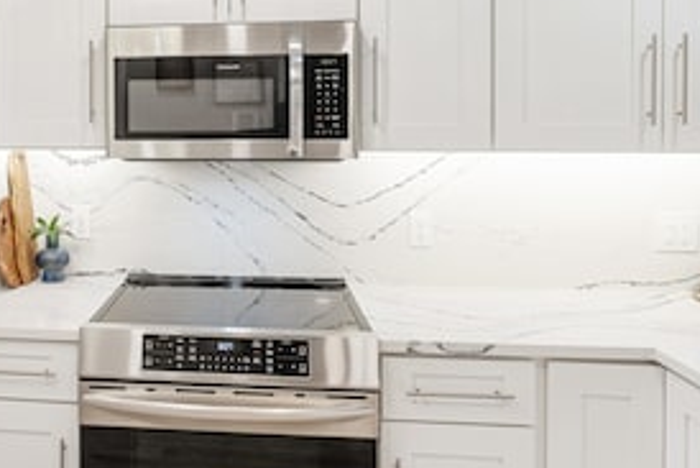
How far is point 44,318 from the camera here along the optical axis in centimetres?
218

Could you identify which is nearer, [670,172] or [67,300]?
[67,300]

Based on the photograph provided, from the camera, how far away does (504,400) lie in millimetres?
2234

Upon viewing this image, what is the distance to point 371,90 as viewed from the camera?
2439mm

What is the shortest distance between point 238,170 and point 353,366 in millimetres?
909

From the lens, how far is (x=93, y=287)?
2614 millimetres

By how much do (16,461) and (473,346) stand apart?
4.29 feet

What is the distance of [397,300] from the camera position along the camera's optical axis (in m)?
2.61

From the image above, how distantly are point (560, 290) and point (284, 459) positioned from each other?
122 centimetres

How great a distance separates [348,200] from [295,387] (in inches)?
33.4

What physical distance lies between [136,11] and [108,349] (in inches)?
41.6

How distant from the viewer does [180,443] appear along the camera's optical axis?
2116 mm

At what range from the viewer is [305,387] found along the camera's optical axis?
2.12m

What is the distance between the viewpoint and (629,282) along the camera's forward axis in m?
2.92

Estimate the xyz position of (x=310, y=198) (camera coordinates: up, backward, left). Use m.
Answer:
(0.13, -2.76, 0.15)

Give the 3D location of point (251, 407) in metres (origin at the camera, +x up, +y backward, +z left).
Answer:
(-0.45, -2.11, 0.27)

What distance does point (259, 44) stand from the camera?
2.31 m

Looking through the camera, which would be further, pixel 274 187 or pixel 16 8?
pixel 274 187

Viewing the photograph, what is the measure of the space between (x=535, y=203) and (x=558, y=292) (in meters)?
0.31

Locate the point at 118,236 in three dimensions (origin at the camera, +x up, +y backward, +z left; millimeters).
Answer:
(-16, -2711, 845)
